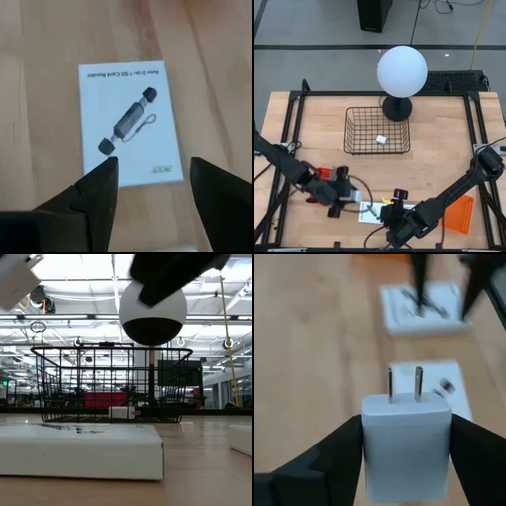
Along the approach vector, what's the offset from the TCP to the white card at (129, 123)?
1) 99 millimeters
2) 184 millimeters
1
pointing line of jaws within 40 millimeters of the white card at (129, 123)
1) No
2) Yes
2
